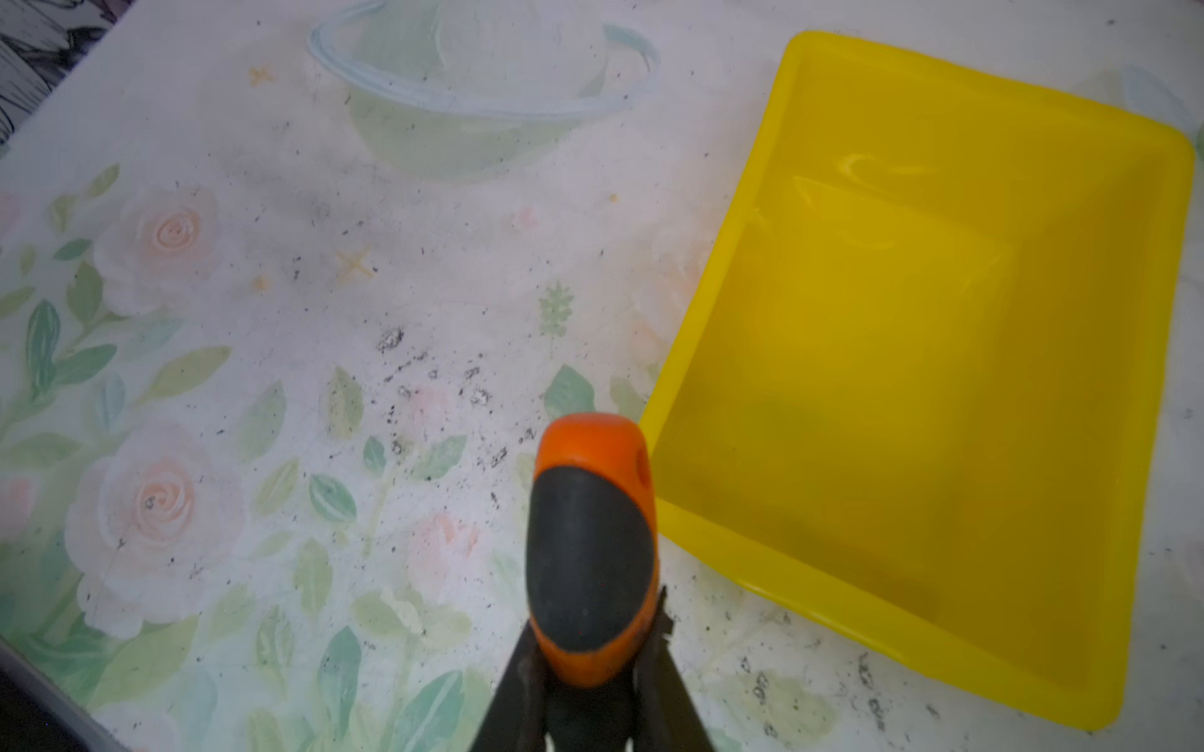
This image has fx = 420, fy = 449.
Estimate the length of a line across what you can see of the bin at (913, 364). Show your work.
Actual size ≈ 24.5 cm
Edges: (870, 648), (949, 63)
Apparent size = √((949 - 870)² + (648 - 63)²) = 590 px
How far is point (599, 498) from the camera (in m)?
0.07
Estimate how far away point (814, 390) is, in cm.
23.5
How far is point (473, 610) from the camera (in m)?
0.23
